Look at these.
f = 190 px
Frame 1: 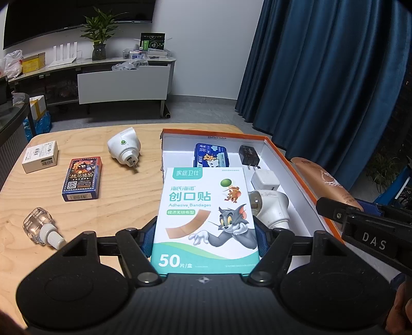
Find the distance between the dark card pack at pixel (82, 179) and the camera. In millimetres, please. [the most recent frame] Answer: 258
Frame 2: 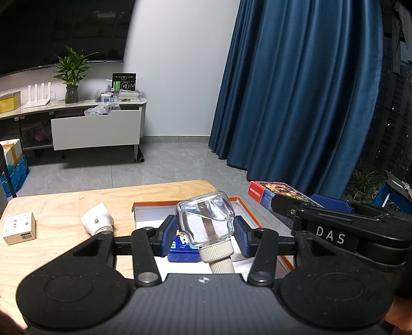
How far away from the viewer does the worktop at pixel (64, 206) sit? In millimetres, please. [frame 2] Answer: 348
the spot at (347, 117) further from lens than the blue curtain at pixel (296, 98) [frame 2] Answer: No.
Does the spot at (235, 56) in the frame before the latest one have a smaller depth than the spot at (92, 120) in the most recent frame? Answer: No.
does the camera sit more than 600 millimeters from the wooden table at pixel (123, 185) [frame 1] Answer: No.
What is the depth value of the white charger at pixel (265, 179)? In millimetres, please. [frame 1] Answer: 320
